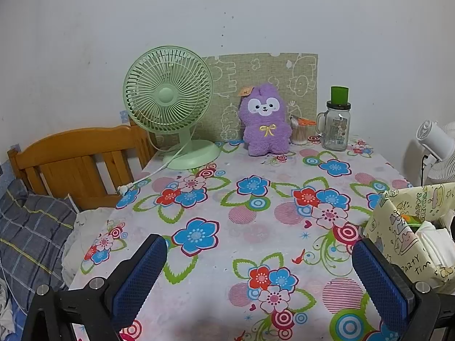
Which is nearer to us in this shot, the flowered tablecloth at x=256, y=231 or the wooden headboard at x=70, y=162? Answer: the flowered tablecloth
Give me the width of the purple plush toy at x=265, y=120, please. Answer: 5.4 inches
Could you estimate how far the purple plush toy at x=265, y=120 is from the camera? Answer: 24.1 inches
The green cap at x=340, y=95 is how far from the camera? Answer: 22.6 inches
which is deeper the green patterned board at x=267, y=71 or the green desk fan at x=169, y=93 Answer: the green patterned board
